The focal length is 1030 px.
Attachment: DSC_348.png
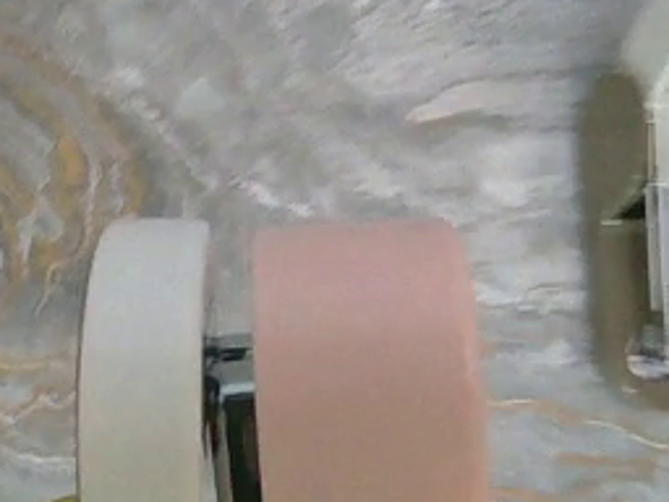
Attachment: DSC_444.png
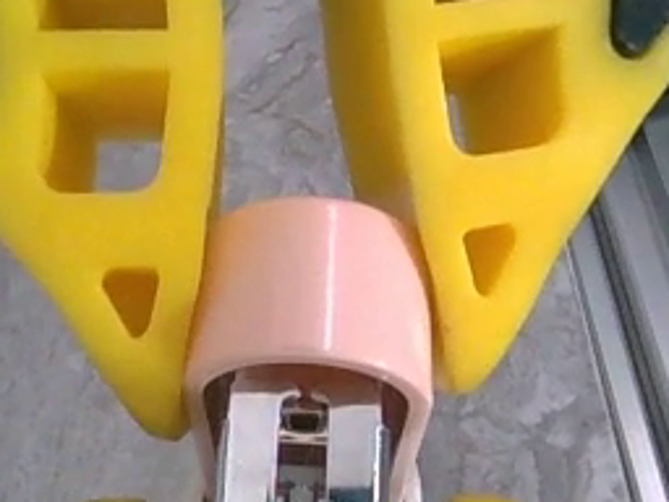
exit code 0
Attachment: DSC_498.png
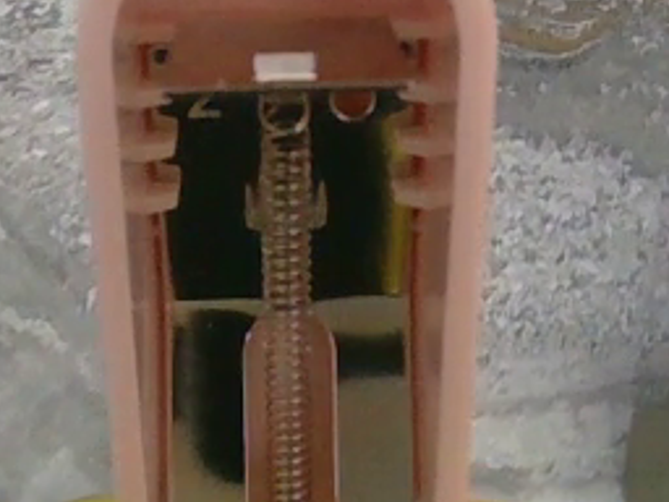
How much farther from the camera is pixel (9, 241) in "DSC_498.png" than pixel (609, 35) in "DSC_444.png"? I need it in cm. 5.6 centimetres
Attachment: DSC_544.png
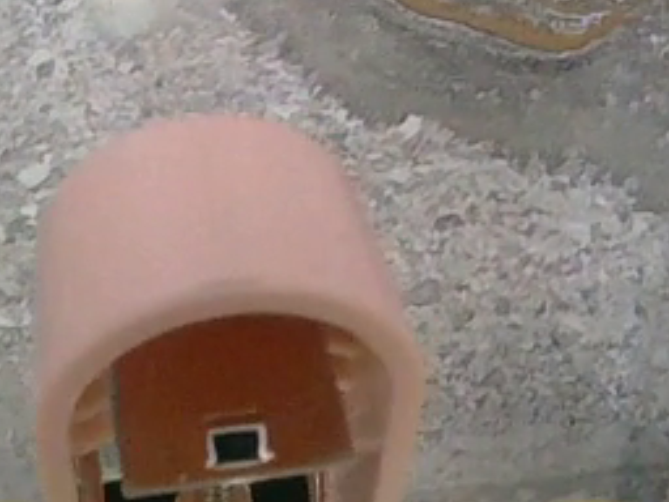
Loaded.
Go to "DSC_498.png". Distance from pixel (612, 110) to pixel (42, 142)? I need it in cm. 9.0 centimetres
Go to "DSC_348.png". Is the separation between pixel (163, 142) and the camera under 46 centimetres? yes
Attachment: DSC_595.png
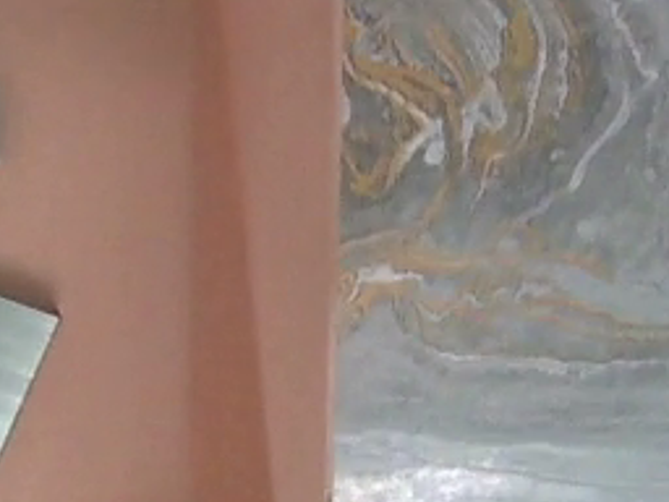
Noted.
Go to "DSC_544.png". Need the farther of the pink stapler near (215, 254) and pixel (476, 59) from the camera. pixel (476, 59)
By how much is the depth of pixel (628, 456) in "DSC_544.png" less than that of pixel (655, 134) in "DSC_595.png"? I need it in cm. 5.8 centimetres
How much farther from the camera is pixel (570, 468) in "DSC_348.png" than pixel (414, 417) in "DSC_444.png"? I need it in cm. 12.3 centimetres
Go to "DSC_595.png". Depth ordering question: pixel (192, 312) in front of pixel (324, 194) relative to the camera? no
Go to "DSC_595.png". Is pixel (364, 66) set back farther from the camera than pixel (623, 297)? no
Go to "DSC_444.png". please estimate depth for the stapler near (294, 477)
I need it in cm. 8.3 centimetres
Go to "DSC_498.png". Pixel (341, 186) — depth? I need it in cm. 7.1 centimetres
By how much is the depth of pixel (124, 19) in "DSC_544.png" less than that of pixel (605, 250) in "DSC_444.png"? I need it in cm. 18.9 centimetres
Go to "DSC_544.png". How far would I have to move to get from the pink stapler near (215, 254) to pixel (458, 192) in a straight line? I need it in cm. 8.1 centimetres
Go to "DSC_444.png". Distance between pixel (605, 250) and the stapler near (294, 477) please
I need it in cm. 24.9 centimetres
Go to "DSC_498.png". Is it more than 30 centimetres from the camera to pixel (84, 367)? no
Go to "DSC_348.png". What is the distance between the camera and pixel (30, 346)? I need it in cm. 18.7 centimetres
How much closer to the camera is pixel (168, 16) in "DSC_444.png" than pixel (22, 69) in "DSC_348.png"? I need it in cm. 10.2 centimetres
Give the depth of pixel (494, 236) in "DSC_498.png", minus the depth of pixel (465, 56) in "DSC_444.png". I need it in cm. 6.6 centimetres
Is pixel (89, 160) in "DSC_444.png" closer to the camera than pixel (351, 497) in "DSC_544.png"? no
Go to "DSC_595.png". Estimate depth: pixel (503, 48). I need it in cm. 16.9 centimetres
